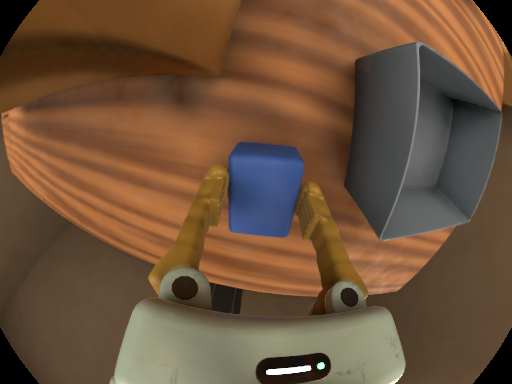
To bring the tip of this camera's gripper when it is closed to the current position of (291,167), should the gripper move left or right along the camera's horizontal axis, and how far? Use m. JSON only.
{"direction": "right", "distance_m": 0.018}

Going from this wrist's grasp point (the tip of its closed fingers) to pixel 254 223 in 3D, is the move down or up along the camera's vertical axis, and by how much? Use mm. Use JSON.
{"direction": "down", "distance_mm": 28}

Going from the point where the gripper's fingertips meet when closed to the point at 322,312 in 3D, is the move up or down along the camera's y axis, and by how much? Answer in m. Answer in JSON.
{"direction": "down", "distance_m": 0.053}

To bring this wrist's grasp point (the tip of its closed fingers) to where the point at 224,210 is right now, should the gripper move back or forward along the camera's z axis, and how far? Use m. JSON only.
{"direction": "forward", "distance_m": 0.056}

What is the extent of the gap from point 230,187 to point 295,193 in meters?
0.05

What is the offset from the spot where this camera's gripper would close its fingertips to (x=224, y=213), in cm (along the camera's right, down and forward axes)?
(-4.2, 2.6, 5.9)

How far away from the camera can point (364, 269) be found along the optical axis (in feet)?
0.79

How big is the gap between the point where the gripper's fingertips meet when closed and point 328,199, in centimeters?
8.3

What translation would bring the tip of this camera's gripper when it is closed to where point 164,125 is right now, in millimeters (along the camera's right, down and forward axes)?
(-96, -64, 11)

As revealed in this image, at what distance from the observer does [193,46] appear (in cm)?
6.1

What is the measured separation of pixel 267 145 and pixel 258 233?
0.08 metres

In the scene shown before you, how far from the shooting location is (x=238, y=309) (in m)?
0.45

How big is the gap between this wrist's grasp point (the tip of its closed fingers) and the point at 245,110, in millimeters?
70

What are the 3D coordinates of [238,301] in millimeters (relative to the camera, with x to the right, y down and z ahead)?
(-55, 342, 470)

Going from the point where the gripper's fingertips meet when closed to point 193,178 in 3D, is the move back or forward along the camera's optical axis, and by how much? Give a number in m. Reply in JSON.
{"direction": "forward", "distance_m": 0.039}

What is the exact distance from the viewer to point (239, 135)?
14.9cm

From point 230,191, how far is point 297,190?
5.0cm

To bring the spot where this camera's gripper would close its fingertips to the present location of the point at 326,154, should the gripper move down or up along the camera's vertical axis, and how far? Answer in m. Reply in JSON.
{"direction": "up", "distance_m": 0.034}

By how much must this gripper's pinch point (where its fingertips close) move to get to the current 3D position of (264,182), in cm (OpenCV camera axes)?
(0.0, -0.5, -1.1)

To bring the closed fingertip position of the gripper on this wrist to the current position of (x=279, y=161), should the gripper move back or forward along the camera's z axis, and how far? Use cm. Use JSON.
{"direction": "back", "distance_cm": 1.9}
